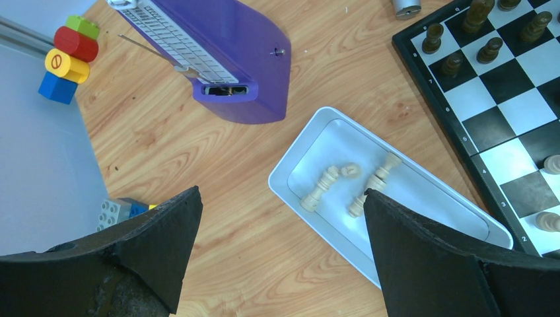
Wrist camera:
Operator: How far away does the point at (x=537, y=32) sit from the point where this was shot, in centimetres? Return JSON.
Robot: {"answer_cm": 23.9}
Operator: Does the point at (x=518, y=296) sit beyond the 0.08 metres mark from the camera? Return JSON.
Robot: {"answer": false}
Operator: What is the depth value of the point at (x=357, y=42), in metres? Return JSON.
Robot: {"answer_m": 0.319}
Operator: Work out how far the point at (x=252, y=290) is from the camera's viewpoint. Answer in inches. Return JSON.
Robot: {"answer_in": 13.3}
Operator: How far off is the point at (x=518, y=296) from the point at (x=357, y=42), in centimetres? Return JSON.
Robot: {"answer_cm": 31.1}
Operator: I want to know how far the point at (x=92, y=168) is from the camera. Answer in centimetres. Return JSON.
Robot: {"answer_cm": 48.9}
